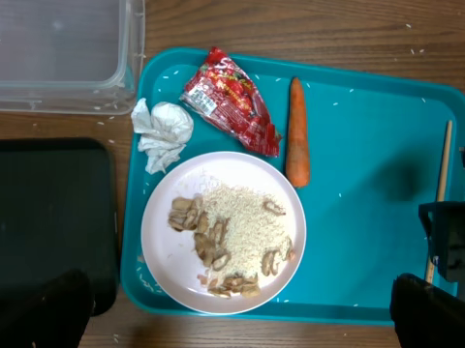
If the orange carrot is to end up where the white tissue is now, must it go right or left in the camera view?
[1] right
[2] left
2
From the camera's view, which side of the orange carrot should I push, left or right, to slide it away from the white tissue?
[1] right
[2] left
2
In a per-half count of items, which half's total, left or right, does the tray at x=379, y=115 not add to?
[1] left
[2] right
1
